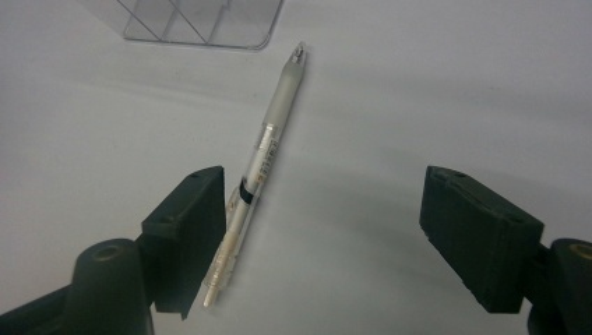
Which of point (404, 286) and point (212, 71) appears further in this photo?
point (212, 71)

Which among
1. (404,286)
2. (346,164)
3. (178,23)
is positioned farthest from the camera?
(178,23)

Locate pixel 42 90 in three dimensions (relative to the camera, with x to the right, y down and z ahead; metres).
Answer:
(-0.209, -0.064, 0.249)

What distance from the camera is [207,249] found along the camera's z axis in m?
0.08

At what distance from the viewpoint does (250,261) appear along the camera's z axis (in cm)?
15.3

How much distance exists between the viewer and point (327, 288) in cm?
13.8

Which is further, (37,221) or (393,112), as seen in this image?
(37,221)

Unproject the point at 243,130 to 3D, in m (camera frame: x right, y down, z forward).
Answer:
(-0.030, -0.021, 0.176)

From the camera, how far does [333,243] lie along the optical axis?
143 mm

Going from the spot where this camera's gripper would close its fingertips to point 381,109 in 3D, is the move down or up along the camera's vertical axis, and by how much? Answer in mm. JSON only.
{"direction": "up", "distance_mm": 36}

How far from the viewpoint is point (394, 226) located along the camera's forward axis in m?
0.14

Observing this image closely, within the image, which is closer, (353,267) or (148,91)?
(353,267)

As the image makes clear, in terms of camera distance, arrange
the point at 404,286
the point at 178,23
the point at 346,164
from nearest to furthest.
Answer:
the point at 404,286 < the point at 346,164 < the point at 178,23

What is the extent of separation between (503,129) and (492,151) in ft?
0.04

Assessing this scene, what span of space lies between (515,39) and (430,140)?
0.06m

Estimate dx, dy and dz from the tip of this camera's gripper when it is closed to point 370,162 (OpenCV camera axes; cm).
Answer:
(2.8, -0.9, 3.6)

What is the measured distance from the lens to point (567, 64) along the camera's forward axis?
134 mm

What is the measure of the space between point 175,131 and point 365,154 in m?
0.12

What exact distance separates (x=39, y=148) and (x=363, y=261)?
0.25 m

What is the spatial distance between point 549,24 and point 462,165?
0.08 m

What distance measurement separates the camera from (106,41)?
0.792 ft

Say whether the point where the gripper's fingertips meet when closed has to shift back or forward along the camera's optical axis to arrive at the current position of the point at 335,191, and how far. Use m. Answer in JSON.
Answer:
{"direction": "forward", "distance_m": 0.037}

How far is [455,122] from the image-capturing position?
14.2 centimetres

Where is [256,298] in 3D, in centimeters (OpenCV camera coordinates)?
(-1.9, 6.4, 14.7)

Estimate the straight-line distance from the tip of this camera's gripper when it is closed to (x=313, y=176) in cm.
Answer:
4.3

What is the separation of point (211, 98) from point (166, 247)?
0.463 ft

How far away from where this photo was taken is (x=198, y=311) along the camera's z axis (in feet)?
0.50
